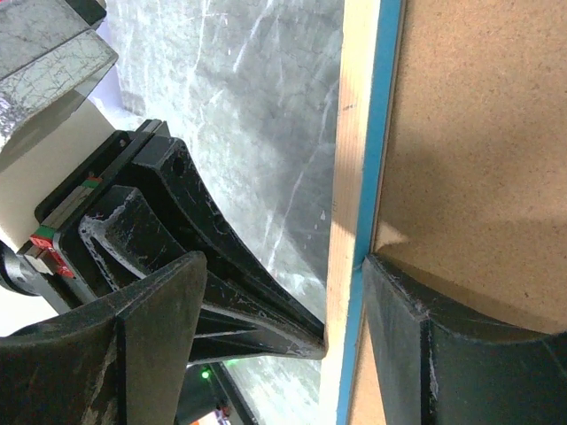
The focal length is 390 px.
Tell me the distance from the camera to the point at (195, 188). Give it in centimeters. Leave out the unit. 16.3
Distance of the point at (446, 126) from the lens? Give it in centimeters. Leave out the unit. 10.5
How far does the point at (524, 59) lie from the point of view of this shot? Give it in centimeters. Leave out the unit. 8.3
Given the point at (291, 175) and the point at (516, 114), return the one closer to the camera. point at (516, 114)
